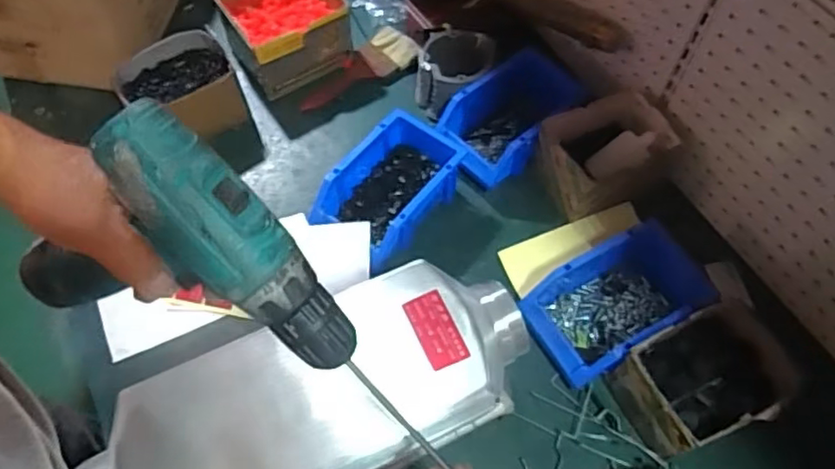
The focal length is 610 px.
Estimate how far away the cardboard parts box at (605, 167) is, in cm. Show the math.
Edges: (545, 181), (675, 132)
Physical size ≈ 17.4 cm
Size in the image = √((675 - 545)² + (181 - 132)²) = 139 px
Depth = focal length · physical size / size in the image = 610 · 17.4 / 139 = 76.4 cm
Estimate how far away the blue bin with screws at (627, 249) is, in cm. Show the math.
Edges: (540, 348), (687, 254)
Physical size ≈ 19.6 cm
Size in the image = √((687 - 540)² + (348 - 254)²) = 174 px
Depth = focal length · physical size / size in the image = 610 · 19.6 / 174 = 68.7 cm
